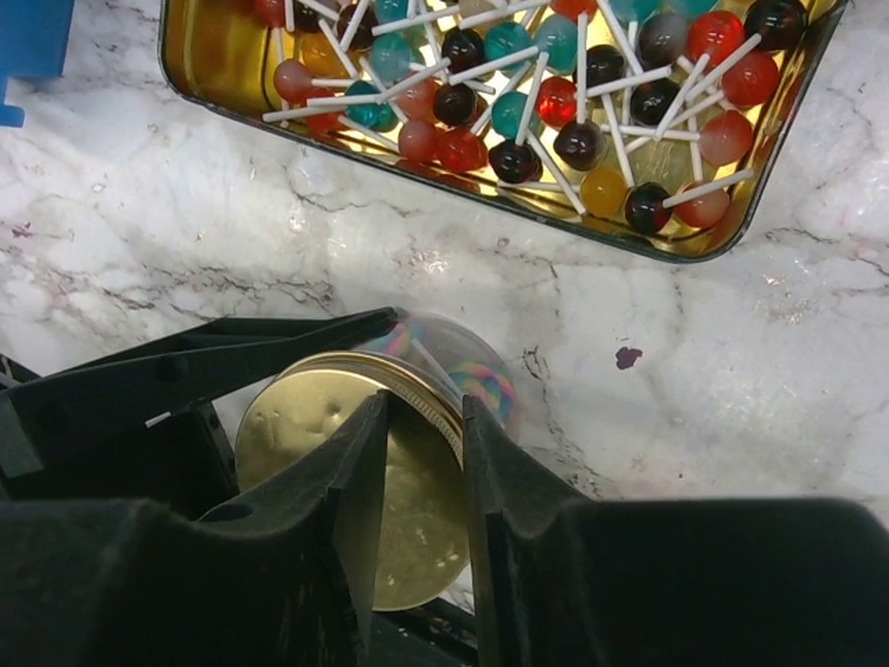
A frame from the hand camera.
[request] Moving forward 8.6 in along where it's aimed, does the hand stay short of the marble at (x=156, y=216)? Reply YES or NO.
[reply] NO
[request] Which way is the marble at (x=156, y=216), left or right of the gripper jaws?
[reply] left
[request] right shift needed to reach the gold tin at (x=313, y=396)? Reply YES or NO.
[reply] NO
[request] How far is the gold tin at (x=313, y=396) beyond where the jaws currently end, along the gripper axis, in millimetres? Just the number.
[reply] 8
